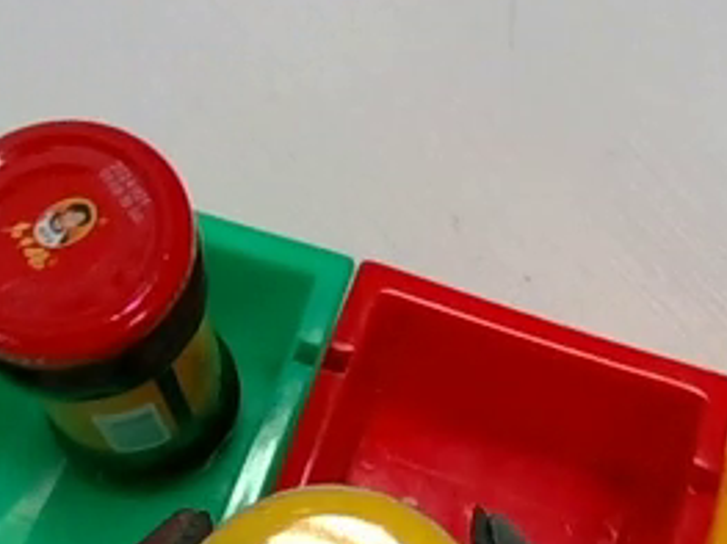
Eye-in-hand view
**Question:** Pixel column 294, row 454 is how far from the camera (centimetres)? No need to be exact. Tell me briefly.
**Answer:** Somewhere near 30 cm.

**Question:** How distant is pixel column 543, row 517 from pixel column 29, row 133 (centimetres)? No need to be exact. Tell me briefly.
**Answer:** Roughly 21 cm.

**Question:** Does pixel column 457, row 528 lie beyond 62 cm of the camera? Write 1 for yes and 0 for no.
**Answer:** 0

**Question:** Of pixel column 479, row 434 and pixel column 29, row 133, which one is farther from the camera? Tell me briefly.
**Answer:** Farther: pixel column 479, row 434

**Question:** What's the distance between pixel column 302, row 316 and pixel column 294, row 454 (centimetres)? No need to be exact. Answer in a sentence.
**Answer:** It comes to 4 cm.

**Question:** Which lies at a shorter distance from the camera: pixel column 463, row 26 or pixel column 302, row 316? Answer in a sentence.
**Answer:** That's pixel column 302, row 316.

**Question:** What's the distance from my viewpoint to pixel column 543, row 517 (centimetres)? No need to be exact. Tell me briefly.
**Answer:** About 37 cm from the camera.

